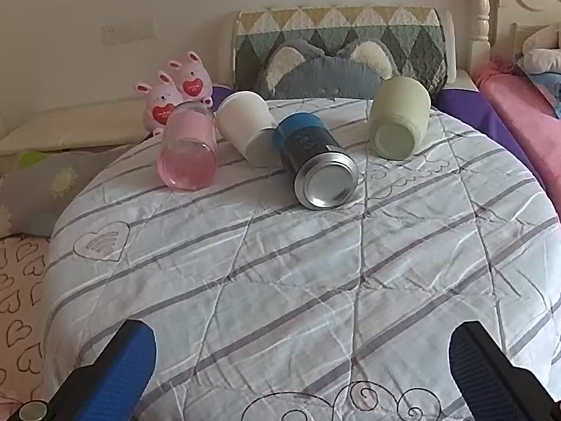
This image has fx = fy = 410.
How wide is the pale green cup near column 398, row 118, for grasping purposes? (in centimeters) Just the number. 7.1
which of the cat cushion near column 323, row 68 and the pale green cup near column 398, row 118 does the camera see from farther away cat cushion
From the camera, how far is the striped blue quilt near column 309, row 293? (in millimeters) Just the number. 310
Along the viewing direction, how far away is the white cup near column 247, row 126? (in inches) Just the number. 18.7
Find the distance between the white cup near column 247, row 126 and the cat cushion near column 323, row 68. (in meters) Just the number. 0.693
